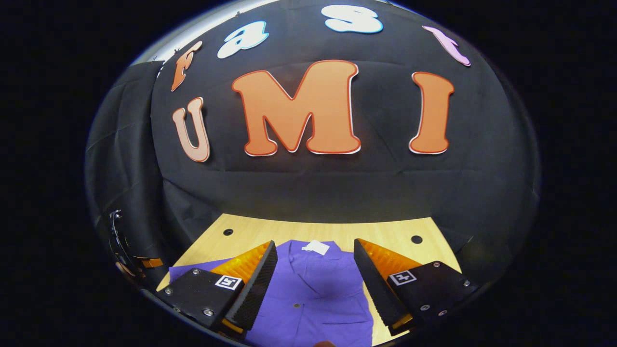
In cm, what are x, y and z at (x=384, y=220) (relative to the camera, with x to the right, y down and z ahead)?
(34.4, 22.0, 63.1)

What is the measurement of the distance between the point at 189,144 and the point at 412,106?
2.711 ft

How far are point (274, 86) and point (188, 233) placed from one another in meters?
0.96

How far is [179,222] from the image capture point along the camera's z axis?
2.119 ft

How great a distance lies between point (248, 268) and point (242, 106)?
46.9 cm

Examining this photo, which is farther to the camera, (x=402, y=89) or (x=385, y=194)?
(x=385, y=194)

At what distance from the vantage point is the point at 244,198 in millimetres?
655

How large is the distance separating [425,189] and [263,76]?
2.270 ft

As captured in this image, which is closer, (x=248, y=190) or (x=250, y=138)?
(x=250, y=138)

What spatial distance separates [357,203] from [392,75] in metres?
0.51

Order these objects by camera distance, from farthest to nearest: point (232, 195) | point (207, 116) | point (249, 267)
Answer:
1. point (232, 195)
2. point (207, 116)
3. point (249, 267)

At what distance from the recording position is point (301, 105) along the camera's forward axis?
0.37 meters

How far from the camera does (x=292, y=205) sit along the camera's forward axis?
63.3cm

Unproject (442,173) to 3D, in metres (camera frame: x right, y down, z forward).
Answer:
(0.491, -0.022, 0.418)

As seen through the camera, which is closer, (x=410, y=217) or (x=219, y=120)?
(x=219, y=120)

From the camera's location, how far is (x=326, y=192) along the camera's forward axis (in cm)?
55.8

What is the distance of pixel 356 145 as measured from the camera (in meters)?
0.41

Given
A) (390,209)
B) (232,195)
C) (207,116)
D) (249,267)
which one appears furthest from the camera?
(232,195)

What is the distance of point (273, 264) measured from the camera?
0.12 m

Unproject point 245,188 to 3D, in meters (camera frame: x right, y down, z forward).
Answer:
(-0.268, 0.048, 0.611)

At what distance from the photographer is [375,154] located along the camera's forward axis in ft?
1.40

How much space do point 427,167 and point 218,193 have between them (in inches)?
35.09

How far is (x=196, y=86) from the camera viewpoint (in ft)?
1.21
